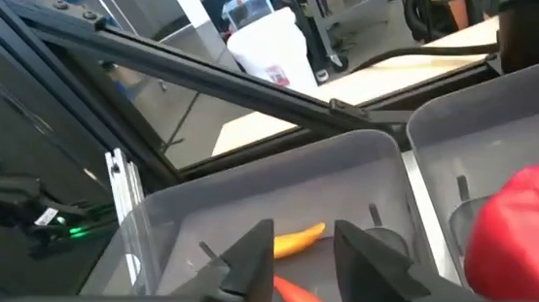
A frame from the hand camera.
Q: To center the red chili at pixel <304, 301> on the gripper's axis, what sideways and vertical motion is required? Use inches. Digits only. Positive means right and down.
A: [0.3, 3.5]
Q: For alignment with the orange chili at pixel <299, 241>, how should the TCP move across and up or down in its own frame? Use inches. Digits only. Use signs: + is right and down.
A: [0.2, 2.8]
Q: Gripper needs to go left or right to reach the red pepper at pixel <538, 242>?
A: right
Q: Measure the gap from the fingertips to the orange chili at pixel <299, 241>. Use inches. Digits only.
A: 5.0
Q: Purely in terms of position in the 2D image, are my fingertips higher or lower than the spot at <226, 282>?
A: higher
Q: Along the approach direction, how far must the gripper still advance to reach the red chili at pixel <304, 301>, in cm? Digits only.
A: 6.3
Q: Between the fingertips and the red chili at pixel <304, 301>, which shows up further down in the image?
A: the red chili at pixel <304, 301>
